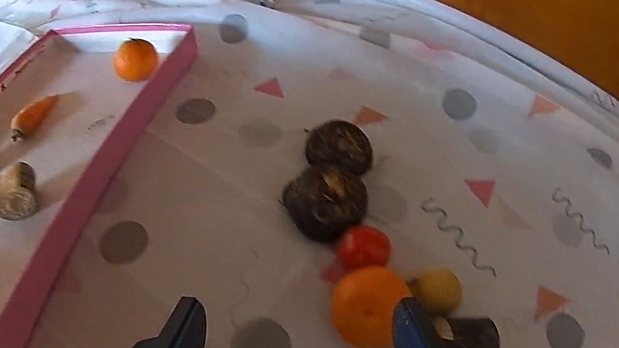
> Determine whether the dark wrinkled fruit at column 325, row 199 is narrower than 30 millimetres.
Nope
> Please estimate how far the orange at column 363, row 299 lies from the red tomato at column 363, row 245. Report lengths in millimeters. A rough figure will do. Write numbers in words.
Thirty-seven millimetres
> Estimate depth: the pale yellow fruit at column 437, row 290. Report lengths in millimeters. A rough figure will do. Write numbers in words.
One hundred ninety-six millimetres
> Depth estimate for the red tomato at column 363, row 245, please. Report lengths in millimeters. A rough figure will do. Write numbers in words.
Two hundred seven millimetres
